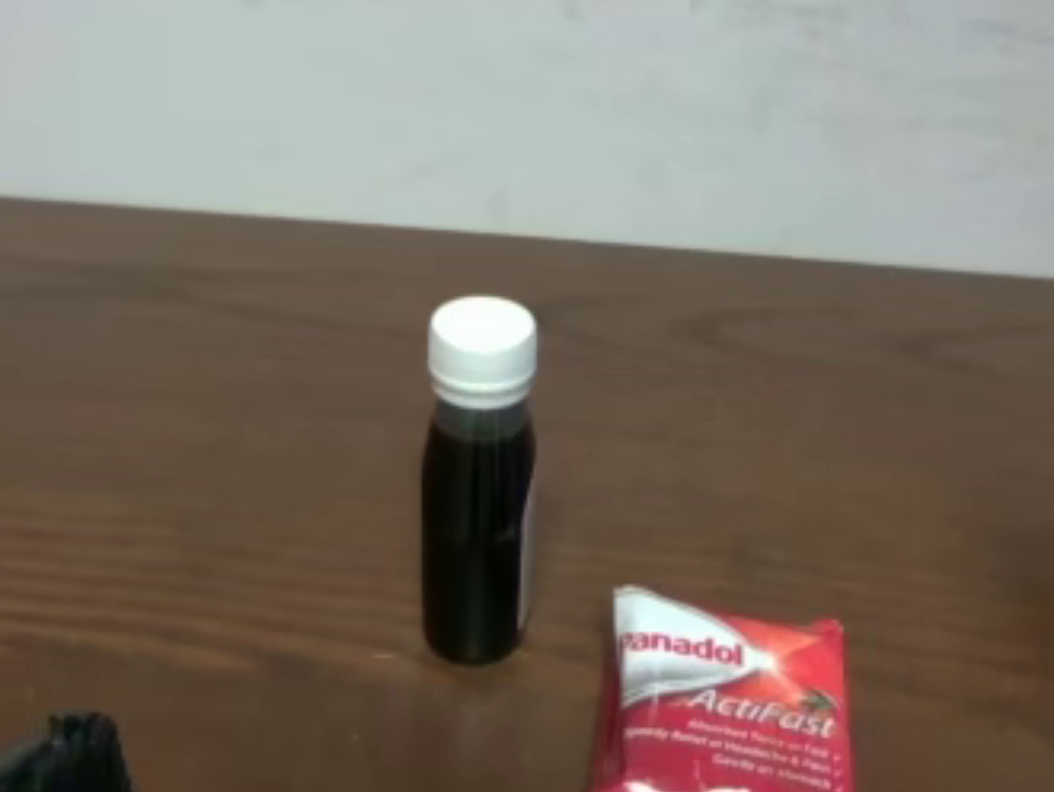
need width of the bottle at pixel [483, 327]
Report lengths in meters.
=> 0.031 m
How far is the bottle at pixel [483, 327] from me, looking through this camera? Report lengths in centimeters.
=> 28.1 cm
